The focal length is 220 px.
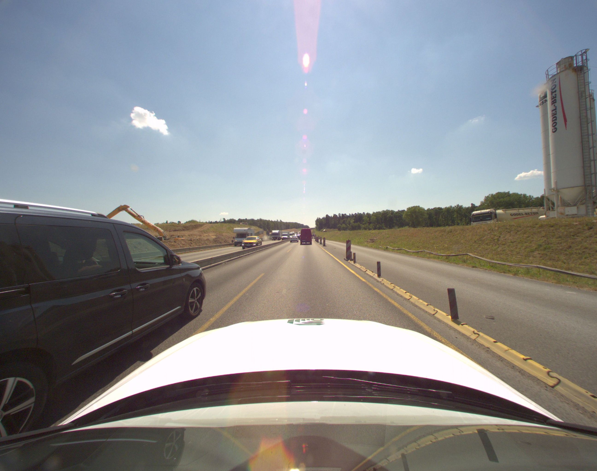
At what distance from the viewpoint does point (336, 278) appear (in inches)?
310

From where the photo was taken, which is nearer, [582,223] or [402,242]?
[582,223]

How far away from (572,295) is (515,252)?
8.69 metres

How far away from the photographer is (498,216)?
107ft

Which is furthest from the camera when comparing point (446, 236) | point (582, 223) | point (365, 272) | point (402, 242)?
point (402, 242)

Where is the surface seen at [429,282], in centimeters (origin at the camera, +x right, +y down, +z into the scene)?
(395, 150, 695)

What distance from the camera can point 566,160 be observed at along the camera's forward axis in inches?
911

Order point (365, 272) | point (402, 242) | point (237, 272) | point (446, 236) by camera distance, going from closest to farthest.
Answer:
point (365, 272)
point (237, 272)
point (446, 236)
point (402, 242)

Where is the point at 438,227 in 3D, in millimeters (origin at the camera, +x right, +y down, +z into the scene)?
(15218, -741, 25058)

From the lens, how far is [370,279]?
7624 mm

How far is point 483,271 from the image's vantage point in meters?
8.92

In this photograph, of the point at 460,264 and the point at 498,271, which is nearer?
the point at 498,271

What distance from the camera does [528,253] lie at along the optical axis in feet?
38.4

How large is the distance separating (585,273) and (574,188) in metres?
23.1

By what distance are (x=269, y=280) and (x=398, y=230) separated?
3071cm

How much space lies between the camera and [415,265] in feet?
35.7

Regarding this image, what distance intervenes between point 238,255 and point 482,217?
35.1 meters

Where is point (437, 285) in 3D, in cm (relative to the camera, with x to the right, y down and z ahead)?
(400, 150, 662)

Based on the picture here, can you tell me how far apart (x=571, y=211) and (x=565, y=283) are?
25476 mm

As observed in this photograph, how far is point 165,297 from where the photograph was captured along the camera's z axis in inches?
131

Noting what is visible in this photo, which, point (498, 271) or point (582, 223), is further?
point (582, 223)

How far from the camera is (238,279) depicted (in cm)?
810

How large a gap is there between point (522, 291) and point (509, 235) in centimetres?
1126
